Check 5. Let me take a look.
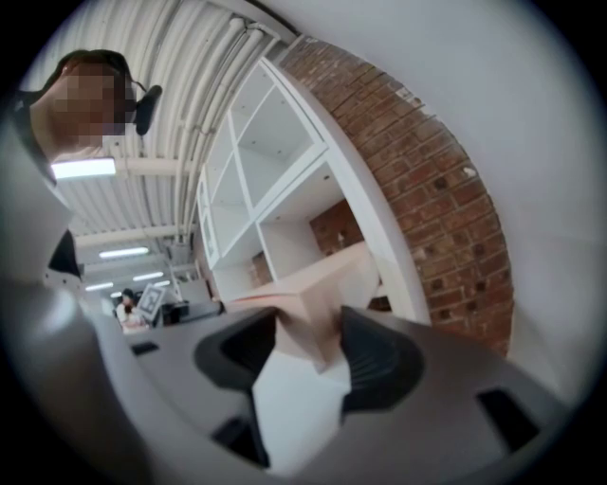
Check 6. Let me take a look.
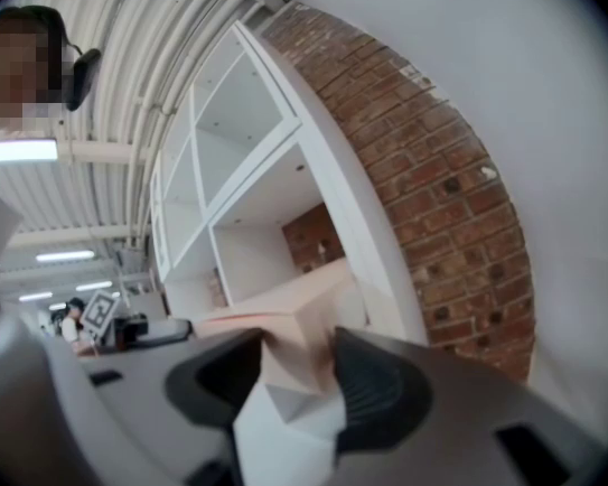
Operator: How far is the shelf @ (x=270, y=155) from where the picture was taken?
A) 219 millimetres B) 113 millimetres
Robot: A)
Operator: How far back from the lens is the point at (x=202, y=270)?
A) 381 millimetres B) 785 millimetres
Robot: B)
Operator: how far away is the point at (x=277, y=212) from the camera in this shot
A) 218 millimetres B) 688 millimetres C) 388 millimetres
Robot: C)
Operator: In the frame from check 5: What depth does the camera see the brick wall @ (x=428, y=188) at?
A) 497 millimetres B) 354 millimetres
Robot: B)
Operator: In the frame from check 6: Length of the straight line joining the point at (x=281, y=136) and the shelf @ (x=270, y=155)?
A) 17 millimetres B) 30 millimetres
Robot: B)
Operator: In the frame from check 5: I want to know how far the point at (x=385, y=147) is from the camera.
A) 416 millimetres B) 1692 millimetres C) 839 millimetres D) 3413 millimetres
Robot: A)
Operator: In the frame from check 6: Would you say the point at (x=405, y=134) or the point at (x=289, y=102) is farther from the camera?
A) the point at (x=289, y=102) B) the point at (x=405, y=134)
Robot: B)
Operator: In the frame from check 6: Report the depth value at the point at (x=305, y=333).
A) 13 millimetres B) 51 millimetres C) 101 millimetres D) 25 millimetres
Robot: C)
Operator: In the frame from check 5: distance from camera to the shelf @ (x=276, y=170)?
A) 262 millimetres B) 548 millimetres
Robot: B)
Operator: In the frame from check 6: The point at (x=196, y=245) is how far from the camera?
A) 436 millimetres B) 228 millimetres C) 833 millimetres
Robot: A)
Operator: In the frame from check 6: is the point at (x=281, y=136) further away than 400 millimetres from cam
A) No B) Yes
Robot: A)
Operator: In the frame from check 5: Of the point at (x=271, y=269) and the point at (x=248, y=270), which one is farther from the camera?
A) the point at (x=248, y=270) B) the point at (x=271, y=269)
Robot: A)
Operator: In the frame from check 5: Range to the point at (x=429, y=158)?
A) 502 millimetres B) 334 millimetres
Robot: B)
